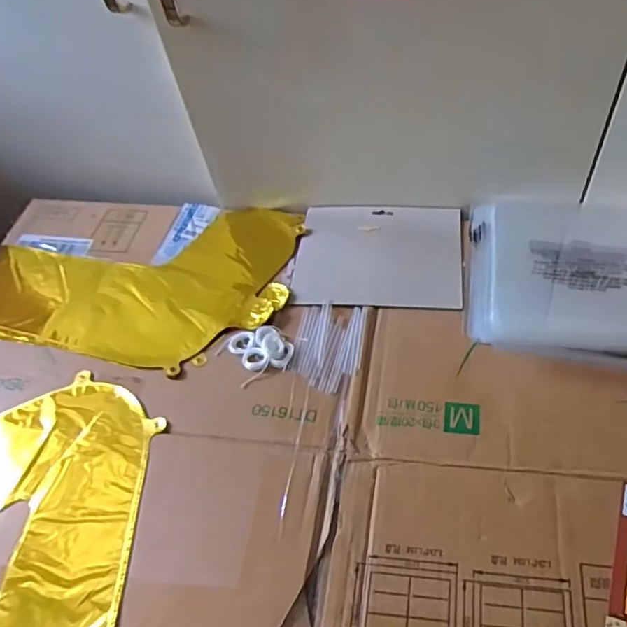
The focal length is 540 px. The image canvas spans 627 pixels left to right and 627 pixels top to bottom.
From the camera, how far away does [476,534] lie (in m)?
0.430

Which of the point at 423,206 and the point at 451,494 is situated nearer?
the point at 451,494

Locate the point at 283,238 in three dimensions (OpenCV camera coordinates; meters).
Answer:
(-0.030, -0.088, 0.693)

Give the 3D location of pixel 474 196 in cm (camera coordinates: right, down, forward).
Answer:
(21.0, -14.4, 68.4)

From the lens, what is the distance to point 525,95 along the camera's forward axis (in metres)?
0.642

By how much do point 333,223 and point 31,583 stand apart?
1.582 ft

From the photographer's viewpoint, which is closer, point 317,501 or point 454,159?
point 317,501

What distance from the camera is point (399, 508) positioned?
454 mm

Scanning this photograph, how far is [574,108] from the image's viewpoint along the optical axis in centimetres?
63.2

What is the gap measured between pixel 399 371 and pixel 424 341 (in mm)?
47

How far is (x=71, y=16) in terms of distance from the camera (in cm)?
130.4

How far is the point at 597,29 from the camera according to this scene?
59.7cm

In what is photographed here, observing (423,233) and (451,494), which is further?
(423,233)

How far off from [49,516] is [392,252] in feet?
1.478

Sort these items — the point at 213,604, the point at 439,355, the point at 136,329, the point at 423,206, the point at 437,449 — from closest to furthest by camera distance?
1. the point at 213,604
2. the point at 437,449
3. the point at 439,355
4. the point at 136,329
5. the point at 423,206

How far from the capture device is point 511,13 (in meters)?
0.613

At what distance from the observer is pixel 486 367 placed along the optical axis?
0.532 metres

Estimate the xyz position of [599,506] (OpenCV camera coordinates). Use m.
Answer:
(0.249, 0.167, 0.426)

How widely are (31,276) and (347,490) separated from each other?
481 mm

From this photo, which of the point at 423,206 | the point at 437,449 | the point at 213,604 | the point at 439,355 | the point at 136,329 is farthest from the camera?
the point at 423,206

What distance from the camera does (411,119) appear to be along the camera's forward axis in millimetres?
665

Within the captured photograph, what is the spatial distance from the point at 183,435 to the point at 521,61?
0.559 meters

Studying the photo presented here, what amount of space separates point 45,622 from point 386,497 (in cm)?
29.4
